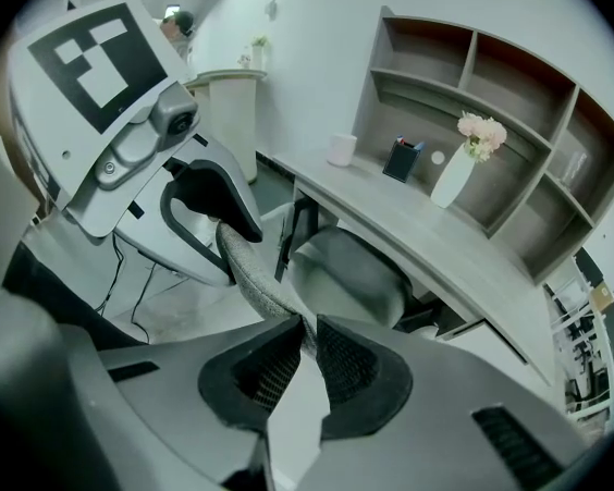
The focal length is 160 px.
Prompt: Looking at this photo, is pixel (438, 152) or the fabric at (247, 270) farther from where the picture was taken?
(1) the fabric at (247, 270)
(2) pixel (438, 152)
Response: 2

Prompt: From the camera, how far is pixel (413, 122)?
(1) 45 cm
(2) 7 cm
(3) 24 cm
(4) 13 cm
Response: 1

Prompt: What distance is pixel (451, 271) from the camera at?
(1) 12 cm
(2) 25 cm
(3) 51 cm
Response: 2

